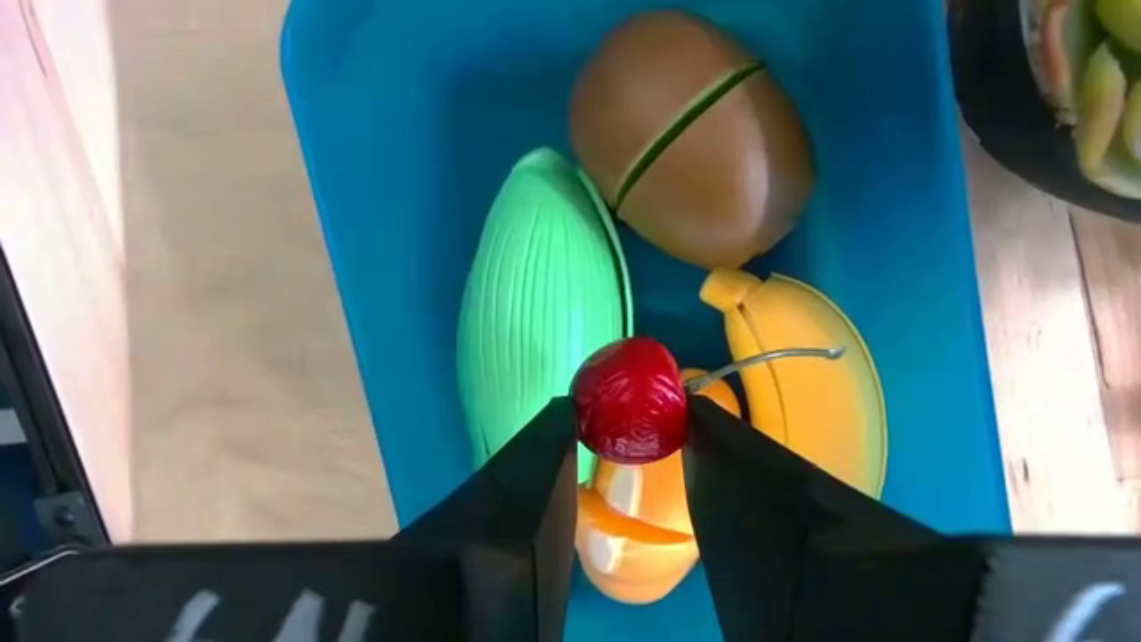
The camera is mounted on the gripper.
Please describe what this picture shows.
A black gripper holds a shiny red cherry-like object with a thin stem above a blue tray containing brown, green, yellow and orange toy food pieces, all on a wooden surface.
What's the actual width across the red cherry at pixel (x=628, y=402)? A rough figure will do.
2 cm
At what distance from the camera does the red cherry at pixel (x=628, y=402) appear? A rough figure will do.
10 cm
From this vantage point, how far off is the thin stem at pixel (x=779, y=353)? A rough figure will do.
15 cm
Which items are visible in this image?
Visible are a black gripper, a red cherry-like object with a stem, a blue tray, a brown rounded toy with a green band, a green ridged toy husk, a yellow toy banana, an orange toy item, and part of a dark container with greenish items, on a wooden surface.
